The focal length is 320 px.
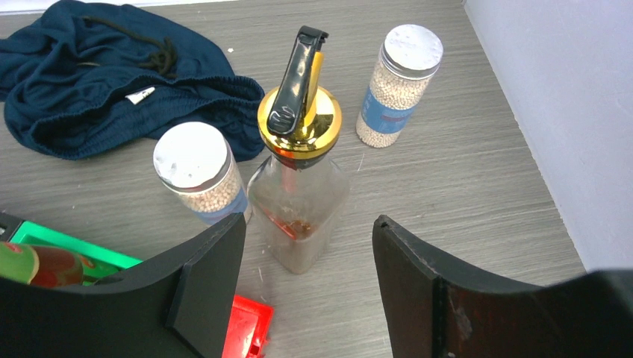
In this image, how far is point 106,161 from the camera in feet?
1.314

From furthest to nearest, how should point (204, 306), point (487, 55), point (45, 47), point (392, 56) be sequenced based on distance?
point (487, 55), point (45, 47), point (392, 56), point (204, 306)

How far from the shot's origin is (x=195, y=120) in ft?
1.244

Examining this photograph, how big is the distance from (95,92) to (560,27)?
1.923 ft

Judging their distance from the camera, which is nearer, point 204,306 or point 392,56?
point 204,306

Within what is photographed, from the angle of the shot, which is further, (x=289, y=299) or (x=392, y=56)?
(x=289, y=299)

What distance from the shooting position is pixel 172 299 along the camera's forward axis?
76 millimetres

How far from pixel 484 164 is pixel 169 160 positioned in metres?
0.383

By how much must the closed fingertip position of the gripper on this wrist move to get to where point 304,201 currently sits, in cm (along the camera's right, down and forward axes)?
(-0.1, -0.7, 3.5)

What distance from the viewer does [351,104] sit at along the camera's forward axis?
45.4 cm

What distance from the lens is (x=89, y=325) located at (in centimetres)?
5.1

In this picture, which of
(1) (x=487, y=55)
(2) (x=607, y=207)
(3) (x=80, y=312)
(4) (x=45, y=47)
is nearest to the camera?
(3) (x=80, y=312)

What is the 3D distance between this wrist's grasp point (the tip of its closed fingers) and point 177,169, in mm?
137

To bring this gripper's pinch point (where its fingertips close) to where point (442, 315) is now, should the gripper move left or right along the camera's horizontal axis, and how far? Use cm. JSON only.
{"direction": "right", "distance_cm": 3.2}

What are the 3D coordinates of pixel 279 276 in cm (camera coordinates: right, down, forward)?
(-3.7, 10.4, 35.9)

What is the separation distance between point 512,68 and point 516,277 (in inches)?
12.21

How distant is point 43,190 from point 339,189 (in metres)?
0.386

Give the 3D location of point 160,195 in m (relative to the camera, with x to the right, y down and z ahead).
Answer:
(-0.183, 0.015, 0.387)

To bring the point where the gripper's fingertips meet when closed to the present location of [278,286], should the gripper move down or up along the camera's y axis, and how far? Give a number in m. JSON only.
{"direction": "down", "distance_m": 0.096}

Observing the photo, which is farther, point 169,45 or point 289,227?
point 169,45

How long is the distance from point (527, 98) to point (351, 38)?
0.272 metres

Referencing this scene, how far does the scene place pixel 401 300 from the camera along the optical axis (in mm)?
103

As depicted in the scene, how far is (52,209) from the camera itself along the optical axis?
0.374 m

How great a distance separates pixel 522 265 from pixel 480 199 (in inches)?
3.49

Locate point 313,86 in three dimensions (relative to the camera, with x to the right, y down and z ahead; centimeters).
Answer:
(0.0, -3.4, 11.3)

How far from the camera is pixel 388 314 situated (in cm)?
12.0

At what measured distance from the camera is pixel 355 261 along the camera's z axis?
14.53 inches
